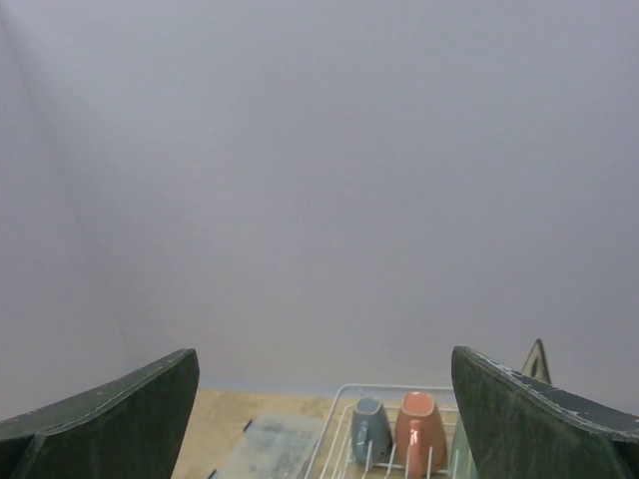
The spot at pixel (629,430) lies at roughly 6.7 cm from the camera.
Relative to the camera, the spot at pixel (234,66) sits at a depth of 72.1 cm.
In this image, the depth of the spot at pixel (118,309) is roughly 104.2 cm.
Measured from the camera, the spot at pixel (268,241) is 83.3 cm away.
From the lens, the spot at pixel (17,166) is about 88.3 cm away.
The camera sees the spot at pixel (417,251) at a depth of 74.0 cm.
